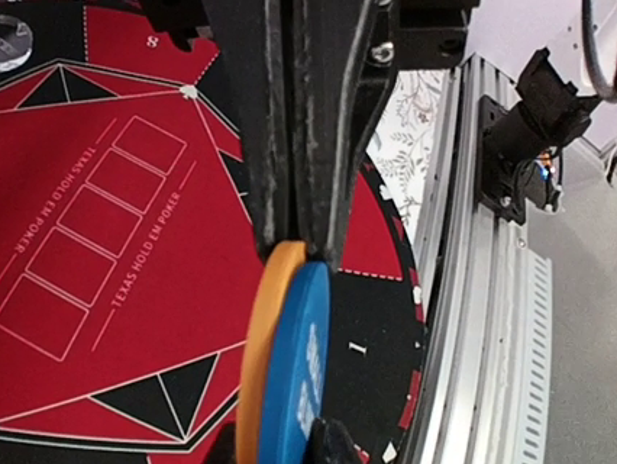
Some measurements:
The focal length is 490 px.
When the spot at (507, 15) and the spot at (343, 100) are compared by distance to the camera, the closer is the spot at (343, 100).
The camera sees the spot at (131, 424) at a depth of 242 mm.
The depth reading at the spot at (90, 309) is 263 mm.
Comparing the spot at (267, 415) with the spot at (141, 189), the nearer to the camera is the spot at (267, 415).
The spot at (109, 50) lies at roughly 364 mm from the camera.
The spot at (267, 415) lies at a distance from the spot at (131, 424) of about 212 mm.
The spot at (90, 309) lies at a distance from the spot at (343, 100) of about 229 mm.
